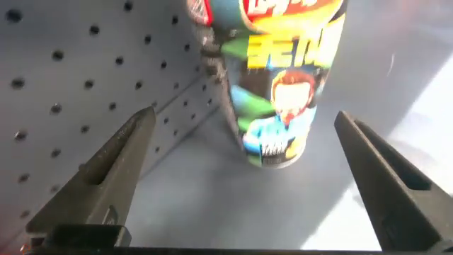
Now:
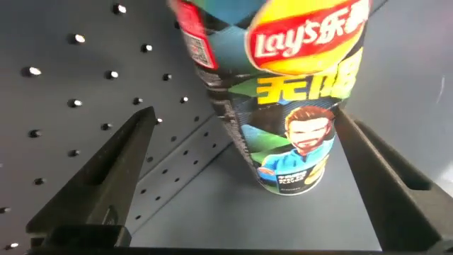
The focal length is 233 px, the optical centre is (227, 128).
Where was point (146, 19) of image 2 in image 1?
out of view
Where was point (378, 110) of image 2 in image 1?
[342, 81]
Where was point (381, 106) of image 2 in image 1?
[345, 78]
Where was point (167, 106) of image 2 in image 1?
[148, 69]
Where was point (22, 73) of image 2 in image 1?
[3, 14]
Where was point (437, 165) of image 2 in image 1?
[388, 126]
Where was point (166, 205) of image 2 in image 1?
[148, 175]
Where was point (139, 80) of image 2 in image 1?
[122, 38]
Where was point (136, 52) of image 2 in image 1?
[120, 10]
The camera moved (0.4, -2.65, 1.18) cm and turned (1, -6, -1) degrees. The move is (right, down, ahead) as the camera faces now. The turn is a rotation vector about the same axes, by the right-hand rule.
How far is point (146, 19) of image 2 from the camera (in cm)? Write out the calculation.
In image 1: out of view, so can't triangulate
Depth by eye: about 12.7 cm
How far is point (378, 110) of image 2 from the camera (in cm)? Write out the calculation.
In image 1: (342, 81)
Lens distortion: small
Without the rotation = (342, 81) rotated by (-1, 6, 1) degrees = (374, 85)
Disparity in y = 85 - 110 = -25 px
Pixels from centre = 85 - 128 = -43 px
Depth = (focal length * move down - pixels from centre * move ahead) / disparity = (233 * (-2.65) - (-43) * 1.18) / (-25) = (-617.45 - (-50.74)) / (-25) = -566.71 / (-25) = 22.7 cm
